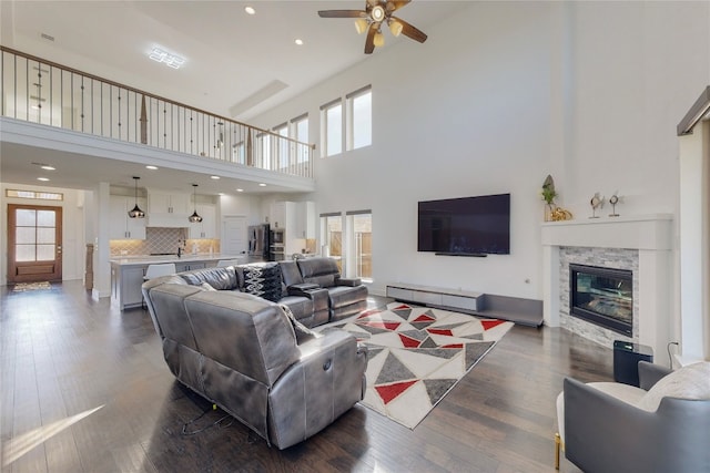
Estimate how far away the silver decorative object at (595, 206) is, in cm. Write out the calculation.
Opposite edges: (596, 192), (596, 218)
True size: about 32.9 cm
Size in the image = 218 - 192 = 26 px
Focal length: about 300 px
Distance from the camera = focal length * true size / size in the image = 300 * 32.9 / 26 = 379.6 cm
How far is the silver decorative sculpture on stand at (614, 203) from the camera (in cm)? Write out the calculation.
Opposite edges: (614, 192), (614, 217)
True size: about 29.4 cm
Size in the image = 217 - 192 = 25 px
Distance from the camera = focal length * true size / size in the image = 300 * 29.4 / 25 = 352.8 cm
